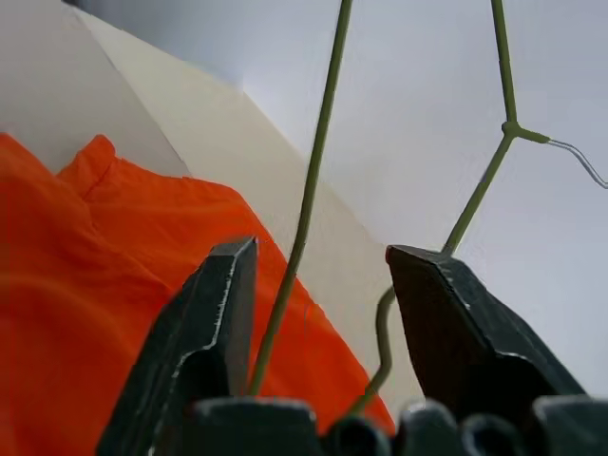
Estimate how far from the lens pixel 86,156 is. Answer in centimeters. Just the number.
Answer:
30.0
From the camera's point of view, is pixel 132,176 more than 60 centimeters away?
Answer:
no
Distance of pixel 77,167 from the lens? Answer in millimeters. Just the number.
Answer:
285
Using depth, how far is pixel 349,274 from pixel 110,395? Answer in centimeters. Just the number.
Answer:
35.9
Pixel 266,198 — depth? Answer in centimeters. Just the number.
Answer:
49.7
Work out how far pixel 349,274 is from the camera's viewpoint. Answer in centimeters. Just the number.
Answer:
49.2
